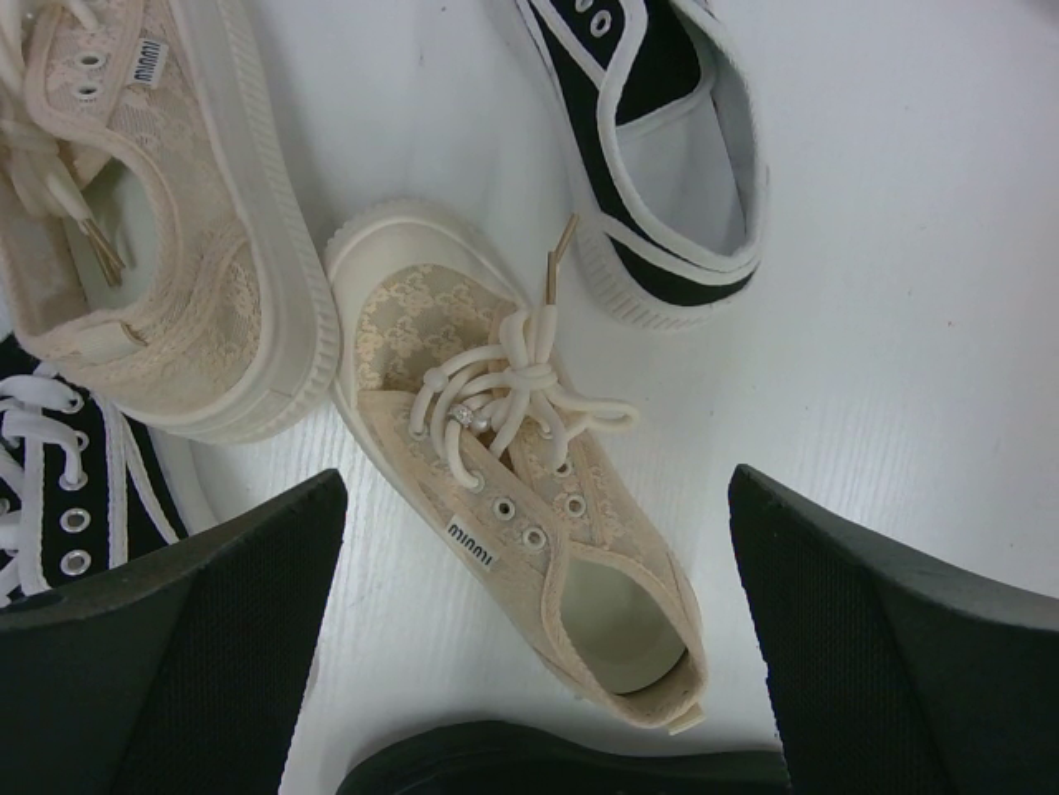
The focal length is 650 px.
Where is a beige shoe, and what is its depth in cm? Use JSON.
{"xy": [454, 398], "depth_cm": 25.4}
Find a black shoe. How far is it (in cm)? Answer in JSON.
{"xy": [493, 757], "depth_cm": 30.0}
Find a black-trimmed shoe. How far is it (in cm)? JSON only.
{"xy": [667, 173], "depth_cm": 29.6}
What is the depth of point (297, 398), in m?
0.236
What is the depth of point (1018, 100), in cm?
33.6
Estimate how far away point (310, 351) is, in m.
0.235
